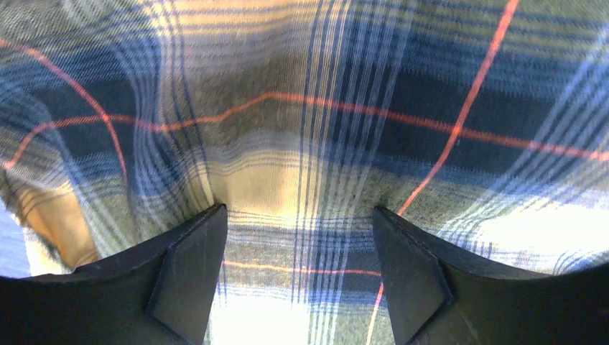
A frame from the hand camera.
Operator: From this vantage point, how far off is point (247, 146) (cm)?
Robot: Point (247, 146) sits about 14.3 centimeters away.
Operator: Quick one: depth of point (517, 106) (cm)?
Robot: It's about 13.3 centimeters away.
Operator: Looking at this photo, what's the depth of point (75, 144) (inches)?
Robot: Roughly 5.8 inches from the viewpoint.
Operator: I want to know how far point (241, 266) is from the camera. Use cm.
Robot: 17.0 centimeters or so.
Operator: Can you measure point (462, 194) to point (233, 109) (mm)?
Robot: Around 114 millimeters.
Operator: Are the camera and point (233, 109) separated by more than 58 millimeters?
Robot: yes
